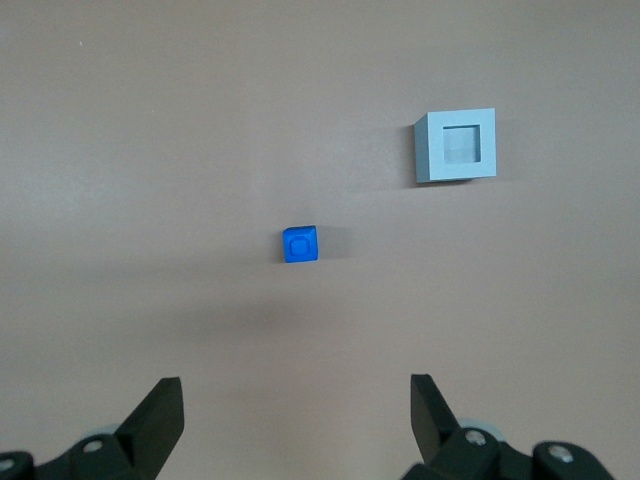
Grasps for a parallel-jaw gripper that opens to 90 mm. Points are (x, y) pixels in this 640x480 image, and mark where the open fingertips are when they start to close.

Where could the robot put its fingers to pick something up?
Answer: [[278, 246], [325, 241]]

